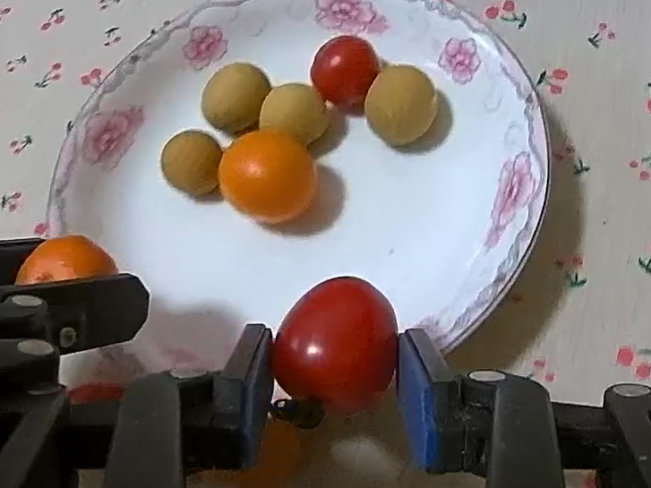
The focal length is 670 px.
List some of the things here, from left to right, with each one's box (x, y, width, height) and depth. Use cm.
orange tomato: [16, 235, 101, 50]; 18.1 cm
brown longan fruit: [160, 130, 62, 67]; 25.2 cm
brown longan fruit: [201, 63, 69, 71]; 26.2 cm
orange tomato: [218, 130, 98, 94]; 23.3 cm
brown longan fruit: [258, 82, 72, 64]; 25.3 cm
brown longan fruit: [364, 65, 74, 83]; 24.5 cm

